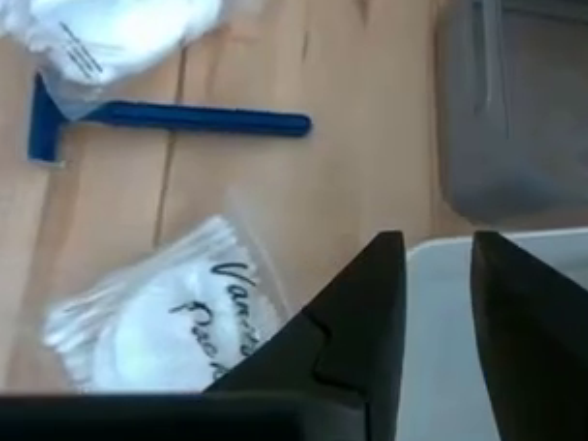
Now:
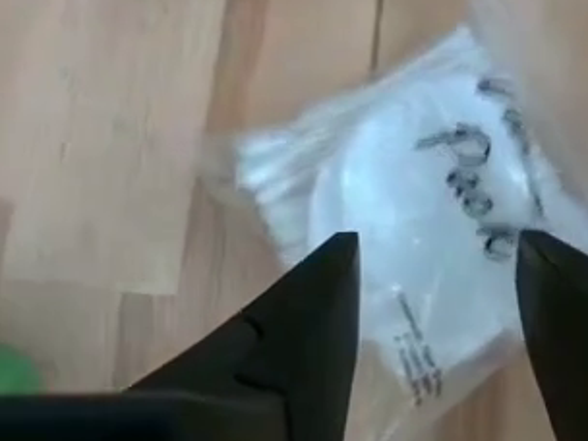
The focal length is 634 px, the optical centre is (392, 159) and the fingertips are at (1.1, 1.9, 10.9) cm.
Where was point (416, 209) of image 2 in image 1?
[170, 356]
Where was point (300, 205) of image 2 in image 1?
[88, 354]
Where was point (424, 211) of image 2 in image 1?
[175, 357]
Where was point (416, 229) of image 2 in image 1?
[169, 369]
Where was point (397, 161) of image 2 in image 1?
[157, 321]
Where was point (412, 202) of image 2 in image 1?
[168, 348]
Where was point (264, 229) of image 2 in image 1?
[62, 371]
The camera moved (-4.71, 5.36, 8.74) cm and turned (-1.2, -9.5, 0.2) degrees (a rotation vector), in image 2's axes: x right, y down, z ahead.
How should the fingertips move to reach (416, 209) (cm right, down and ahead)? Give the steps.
Same point in image 1: (170, 356)
Lens distortion: small
With the camera's turn undone = (170, 356) rotated by (1.2, 9.5, -0.2) degrees = (284, 334)
Parallax in x = 284 - 416 = -132 px
Pixels from centre = 284 - 392 = -108 px
Depth = (focal length * move right - pixels from centre * move ahead) / parallax = (634 * (-4.71) - (-108) * 8.74) / (-132) = (-2986.14 - (-943.92)) / (-132) = -2042.22 / (-132) = 15.5 cm
Right of the camera = (x - centre x) * depth / focal length = (416 - 392) * 15.5 / 634 = 0.6 cm
Down from the camera = (y - centre y) * depth / focal length = (209 - 159) * 15.5 / 634 = 1.2 cm
Offset = (right, down, depth) - fingertips = (0.6, 1.2, 15.5) - (1.1, 1.9, 10.9) = (-0.5, -0.7, 4.6) cm
Between the fingers? no
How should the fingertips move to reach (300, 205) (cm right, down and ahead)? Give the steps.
Same point in image 1: (88, 354)
Lens distortion: small
With the camera's turn undone = (88, 354) rotated by (1.2, 9.5, -0.2) degrees = (211, 329)
Parallax in y = 329 - 205 = 124 px
Pixels from centre = 329 - 159 = 170 px
Depth = (focal length * move down - pixels from centre * move ahead) / parallax = (634 * 5.36 - 170 * 8.74) / 124 = (3398.24 - 1485.8) / 124 = 1912.44 / 124 = 15.4 cm
Right of the camera = (x - centre x) * depth / focal length = (300 - 392) * 15.4 / 634 = -2.2 cm
Down from the camera = (y - centre y) * depth / focal length = (205 - 159) * 15.4 / 634 = 1.1 cm
Offset = (right, down, depth) - fingertips = (-2.2, 1.1, 15.4) - (1.1, 1.9, 10.9) = (-3.3, -0.8, 4.5) cm
Between the fingers? no
